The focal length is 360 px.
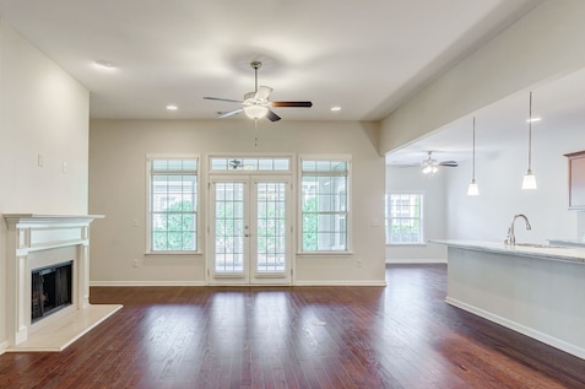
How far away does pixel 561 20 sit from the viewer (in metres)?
3.10

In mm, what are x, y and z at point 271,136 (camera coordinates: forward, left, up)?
(6708, 418, 1053)

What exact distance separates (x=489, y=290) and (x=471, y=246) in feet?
1.92

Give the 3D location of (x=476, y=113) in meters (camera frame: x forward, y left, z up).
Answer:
(4.19, -1.96, 0.86)

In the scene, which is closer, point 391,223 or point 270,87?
point 270,87

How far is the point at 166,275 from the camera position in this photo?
6241mm

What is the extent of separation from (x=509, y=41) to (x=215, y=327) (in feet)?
13.5

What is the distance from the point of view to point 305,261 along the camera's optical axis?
668cm

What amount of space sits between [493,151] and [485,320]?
580 cm

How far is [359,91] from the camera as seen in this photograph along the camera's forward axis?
17.5 ft

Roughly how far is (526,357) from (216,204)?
4.85m

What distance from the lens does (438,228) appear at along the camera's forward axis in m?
10.8

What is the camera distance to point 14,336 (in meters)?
3.08

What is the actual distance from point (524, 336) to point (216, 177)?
494 centimetres

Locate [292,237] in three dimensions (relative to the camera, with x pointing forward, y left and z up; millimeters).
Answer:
(6639, 29, -807)

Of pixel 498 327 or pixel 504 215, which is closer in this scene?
pixel 498 327

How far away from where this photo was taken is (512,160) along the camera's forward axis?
885 cm

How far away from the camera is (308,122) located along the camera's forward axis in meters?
6.85

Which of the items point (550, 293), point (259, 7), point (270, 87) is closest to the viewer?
point (259, 7)

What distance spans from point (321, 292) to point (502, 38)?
13.7 ft

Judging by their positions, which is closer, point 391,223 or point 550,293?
point 550,293

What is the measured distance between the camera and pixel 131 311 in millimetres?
4531

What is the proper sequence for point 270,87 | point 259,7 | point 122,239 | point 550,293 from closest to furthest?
point 259,7 < point 550,293 < point 270,87 < point 122,239
